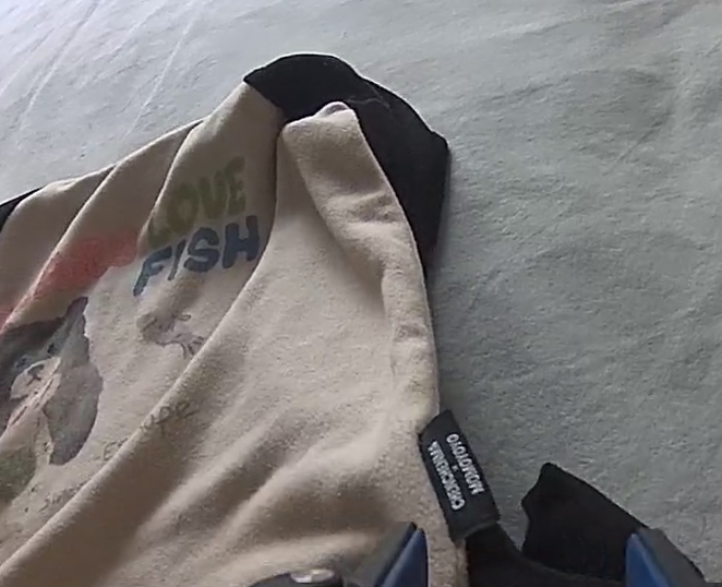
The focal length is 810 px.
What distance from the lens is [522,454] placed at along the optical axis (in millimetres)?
256

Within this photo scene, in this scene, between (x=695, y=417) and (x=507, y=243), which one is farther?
(x=507, y=243)

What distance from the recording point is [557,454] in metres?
0.251

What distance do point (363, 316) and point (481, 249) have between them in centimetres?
7.2

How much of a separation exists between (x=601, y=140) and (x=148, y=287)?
0.766ft

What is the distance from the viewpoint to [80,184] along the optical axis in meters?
0.474

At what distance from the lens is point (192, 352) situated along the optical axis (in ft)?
1.188

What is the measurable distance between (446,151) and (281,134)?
78mm

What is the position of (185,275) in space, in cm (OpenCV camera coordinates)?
(-8.8, -1.0, 40.1)

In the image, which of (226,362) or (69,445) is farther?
(69,445)

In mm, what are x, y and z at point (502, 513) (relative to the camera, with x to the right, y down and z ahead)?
(42, 68, 241)

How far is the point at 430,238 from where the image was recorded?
13.41 inches

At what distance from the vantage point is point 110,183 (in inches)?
18.00

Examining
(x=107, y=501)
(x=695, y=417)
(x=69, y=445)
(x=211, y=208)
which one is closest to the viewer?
(x=695, y=417)

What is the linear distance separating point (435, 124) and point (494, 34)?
0.084 m

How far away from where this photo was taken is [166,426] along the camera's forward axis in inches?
12.00

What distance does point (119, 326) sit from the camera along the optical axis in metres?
0.399

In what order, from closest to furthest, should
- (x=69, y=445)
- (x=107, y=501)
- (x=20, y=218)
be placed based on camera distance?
1. (x=107, y=501)
2. (x=69, y=445)
3. (x=20, y=218)

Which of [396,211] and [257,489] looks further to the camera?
[396,211]

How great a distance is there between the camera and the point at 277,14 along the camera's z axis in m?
0.596

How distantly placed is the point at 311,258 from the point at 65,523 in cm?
14.5

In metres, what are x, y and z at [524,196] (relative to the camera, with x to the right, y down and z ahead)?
(0.069, -0.042, 0.340)

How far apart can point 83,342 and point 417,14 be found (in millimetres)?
283
